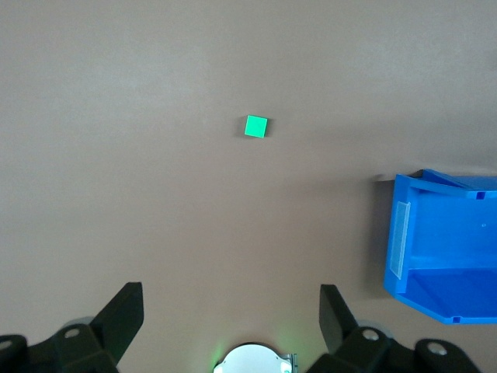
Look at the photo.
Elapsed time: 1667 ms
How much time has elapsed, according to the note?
1667 ms
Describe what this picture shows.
A small green cube and a blue bin sit on a plain greyish-beige surface, with black gripper fingers and a rounded white object at the bottom edge.
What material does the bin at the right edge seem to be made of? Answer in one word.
Plastic
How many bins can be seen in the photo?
There is one bin.
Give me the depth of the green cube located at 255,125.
55.4 cm
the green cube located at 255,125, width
4.0 cm
